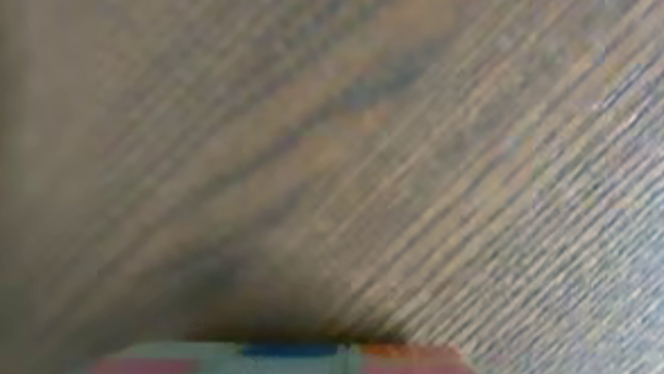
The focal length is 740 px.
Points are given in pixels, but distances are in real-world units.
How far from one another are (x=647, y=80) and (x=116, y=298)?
104mm

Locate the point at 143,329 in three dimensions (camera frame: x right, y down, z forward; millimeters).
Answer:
(-37, 28, 141)

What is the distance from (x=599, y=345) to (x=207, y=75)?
86 millimetres

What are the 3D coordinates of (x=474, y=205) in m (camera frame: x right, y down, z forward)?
(0.025, 0.004, 0.136)

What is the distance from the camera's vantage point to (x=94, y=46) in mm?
146

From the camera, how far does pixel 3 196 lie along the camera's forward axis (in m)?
0.146

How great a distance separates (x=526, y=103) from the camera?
13.6cm

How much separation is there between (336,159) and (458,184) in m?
0.022

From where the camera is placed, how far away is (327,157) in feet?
0.457

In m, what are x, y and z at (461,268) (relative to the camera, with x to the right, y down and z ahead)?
(0.023, 0.015, 0.136)

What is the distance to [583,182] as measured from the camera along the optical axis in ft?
0.441

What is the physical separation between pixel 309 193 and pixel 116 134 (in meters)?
0.041

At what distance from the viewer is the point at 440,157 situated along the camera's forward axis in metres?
0.137

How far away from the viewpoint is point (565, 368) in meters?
0.133

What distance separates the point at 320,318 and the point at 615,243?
53 mm

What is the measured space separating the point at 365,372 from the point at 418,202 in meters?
0.045

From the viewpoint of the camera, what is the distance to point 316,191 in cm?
13.9

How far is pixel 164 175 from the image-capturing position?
0.468 feet
